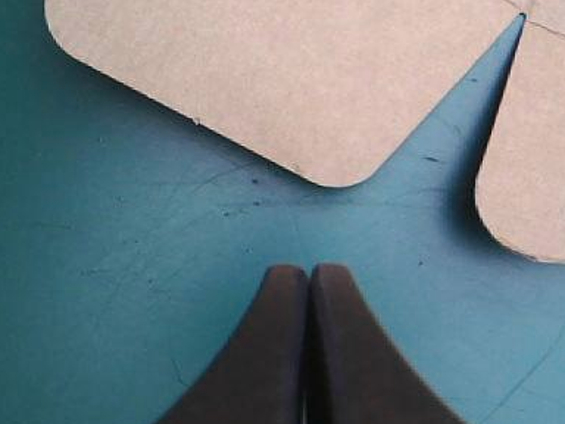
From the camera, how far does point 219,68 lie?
9.88 inches

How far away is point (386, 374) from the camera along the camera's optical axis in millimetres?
88

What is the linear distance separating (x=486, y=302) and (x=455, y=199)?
1.51 inches

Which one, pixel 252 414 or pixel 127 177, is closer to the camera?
pixel 252 414

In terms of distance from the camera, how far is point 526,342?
0.268 meters

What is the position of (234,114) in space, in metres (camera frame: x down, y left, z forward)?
(-0.034, 0.017, 0.252)

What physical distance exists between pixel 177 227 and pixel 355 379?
0.187 m

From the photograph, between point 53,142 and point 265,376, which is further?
point 53,142

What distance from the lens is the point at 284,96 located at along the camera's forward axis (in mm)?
253

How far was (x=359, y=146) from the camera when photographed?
255mm

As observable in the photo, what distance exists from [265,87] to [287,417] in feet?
0.606

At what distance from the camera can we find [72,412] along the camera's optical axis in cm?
26.5

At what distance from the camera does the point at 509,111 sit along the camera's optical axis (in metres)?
0.258

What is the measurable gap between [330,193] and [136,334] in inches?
3.36

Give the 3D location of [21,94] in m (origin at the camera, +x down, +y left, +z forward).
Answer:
(-0.043, 0.096, 0.268)

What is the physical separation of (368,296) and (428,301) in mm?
22

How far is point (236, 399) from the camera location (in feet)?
0.269

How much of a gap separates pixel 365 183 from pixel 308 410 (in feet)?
0.541

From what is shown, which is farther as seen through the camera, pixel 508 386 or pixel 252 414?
pixel 508 386

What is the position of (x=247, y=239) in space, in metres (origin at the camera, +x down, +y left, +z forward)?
(0.010, 0.013, 0.268)

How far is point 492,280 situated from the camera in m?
0.268
